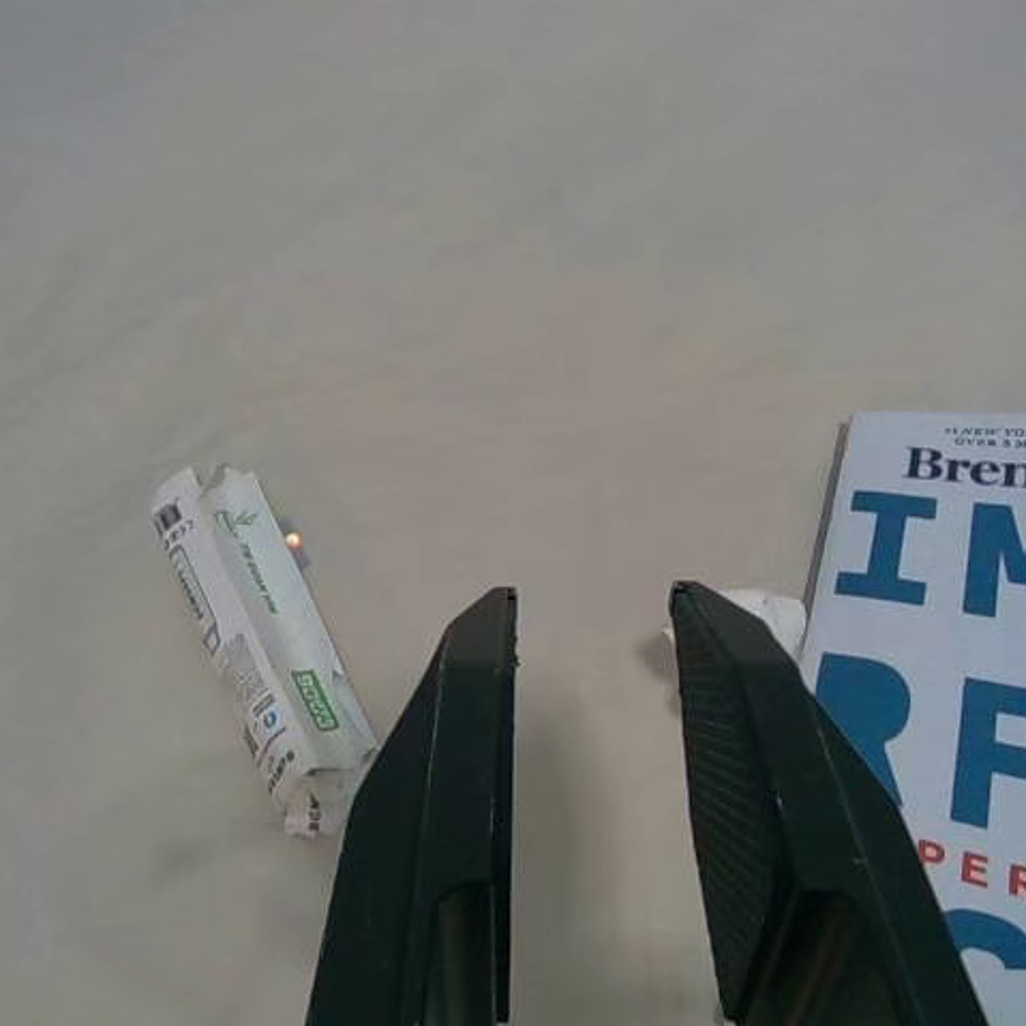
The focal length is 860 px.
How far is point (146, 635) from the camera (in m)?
0.31
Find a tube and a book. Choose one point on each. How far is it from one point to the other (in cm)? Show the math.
Tube: at (260, 639), depth: about 27.9 cm
Book: at (997, 707), depth: about 22.2 cm
Difference across the image: about 20.7 cm
Depth difference = 27.9 - 22.2 = 5.7 cm
Straight-line distance = sqrt(difference across the image^2 + depth difference^2) = sqrt(20.7^2 + 5.7^2) = 21.5 cm
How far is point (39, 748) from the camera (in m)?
0.29
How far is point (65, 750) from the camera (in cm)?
28.9
